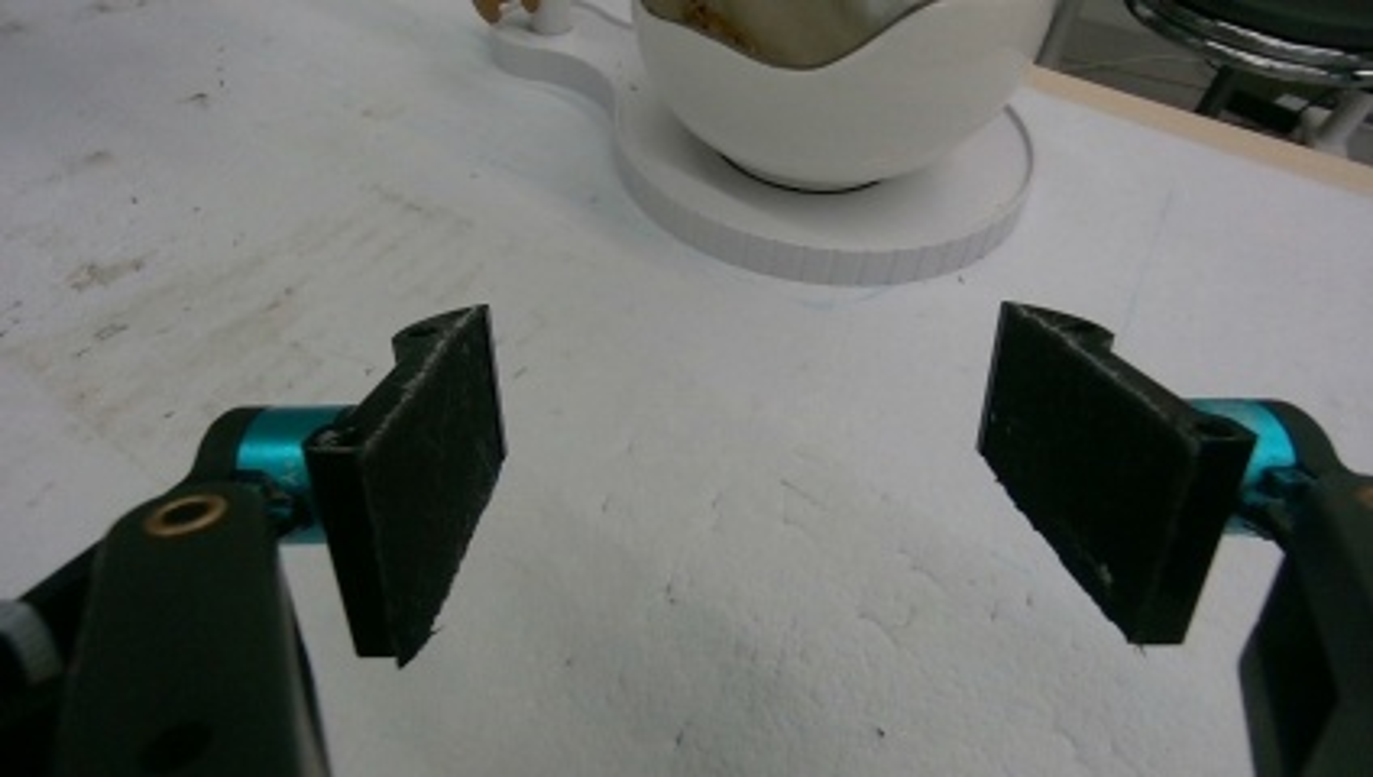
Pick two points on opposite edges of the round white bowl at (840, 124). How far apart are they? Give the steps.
True size: about 10.9 cm
Edges: (662, 95), (1008, 95)
Size in the image = 1008 - 662 = 346 px
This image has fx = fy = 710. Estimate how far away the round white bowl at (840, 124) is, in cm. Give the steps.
Distance = focal length * true size / size in the image = 710 * 10.9 / 346 = 22.4 cm
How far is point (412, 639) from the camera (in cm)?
8.3
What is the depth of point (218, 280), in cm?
23.0
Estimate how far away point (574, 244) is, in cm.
24.8
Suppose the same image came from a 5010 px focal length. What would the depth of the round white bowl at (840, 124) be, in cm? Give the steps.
Distance = focal length * true size / size in the image = 5010 * 10.9 / 346 = 157.8 cm
